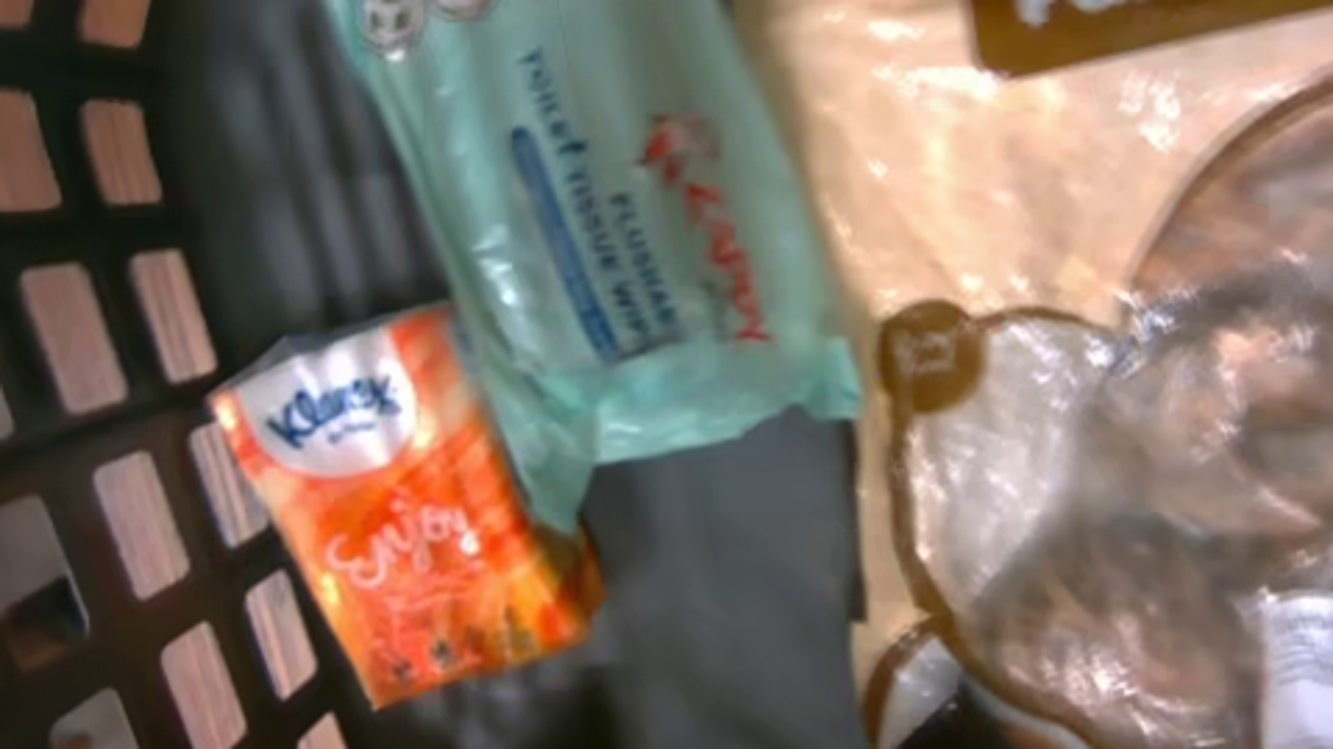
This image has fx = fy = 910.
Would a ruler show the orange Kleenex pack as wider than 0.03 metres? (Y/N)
Y

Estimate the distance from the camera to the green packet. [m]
0.158

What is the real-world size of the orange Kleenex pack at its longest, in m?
0.076

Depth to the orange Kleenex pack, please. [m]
0.184

